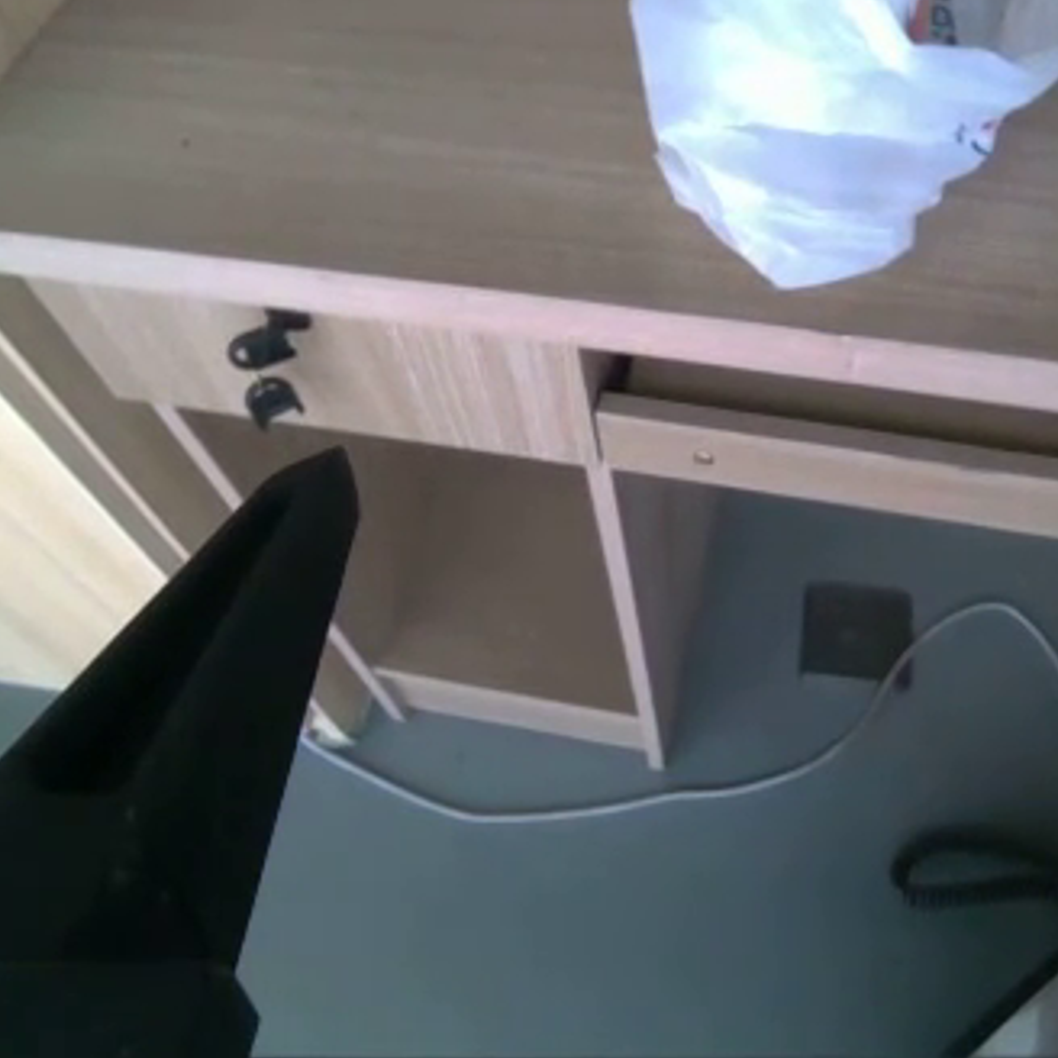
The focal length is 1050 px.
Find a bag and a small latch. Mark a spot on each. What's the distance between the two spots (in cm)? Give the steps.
Bag: at (833, 101), depth ≈ 35.7 cm
Small latch: at (259, 346), depth ≈ 49.7 cm
Offset across the image ≈ 25.7 cm
Depth offset = 49.7 - 35.7 = 14.0 cm
Distance = √(offset across the image² + depth offset²) = √(25.7² + 14.0²) = 29.3 cm
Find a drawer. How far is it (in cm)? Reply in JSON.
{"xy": [446, 388], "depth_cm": 53.5}
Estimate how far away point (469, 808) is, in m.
1.057
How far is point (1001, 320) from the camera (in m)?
0.424
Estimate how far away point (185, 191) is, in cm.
48.4
